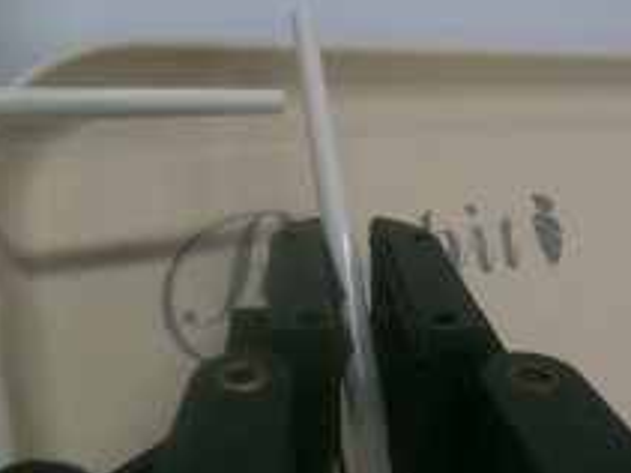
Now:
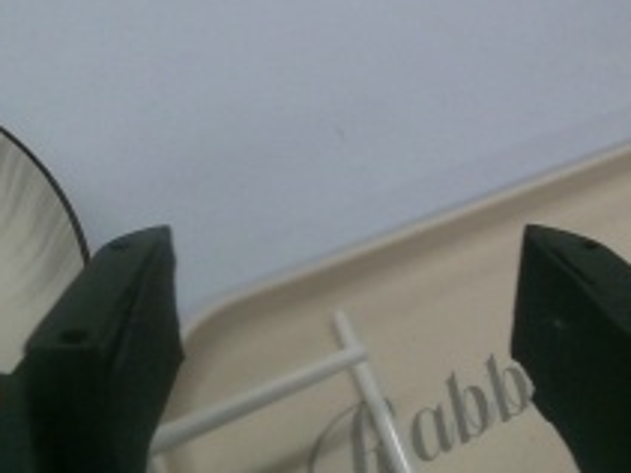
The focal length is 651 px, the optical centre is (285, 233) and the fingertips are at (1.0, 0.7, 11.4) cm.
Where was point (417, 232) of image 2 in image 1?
[382, 53]
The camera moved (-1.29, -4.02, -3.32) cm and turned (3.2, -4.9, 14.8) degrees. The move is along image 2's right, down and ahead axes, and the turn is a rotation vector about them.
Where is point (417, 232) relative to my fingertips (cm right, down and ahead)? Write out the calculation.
Match in image 1: (382, 53)
Lens distortion: small
Corrected for the turn = (382, 53) rotated by (-3.2, 4.9, -14.8) degrees = (392, 63)
Shift in y = 63 − 232 = -169 px
Pixels from centre = 63 − 233 = -170 px
Depth = (focal length × move down − pixels from centre × move ahead) ÷ shift = (651 × (-4.02) − (-170) × (-3.32)) ÷ (-169) = (-2617.02 − 564.4) ÷ (-169) = -3181.42 ÷ (-169) = 18.8 cm
Right of the camera = (x − centre x) × depth ÷ focal length = (417 − 285) × 18.8 ÷ 651 = 3.8 cm
Down from the camera = (y − centre y) × depth ÷ focal length = (232 − 233) × 18.8 ÷ 651 = 0.0 cm
Offset = (right, down, depth) − fingertips = (3.8, 0.0, 18.8) − (1.0, 0.7, 11.4) = (2.8, -0.7, 7.4) cm
Would the fingertips close on that exact spot? no
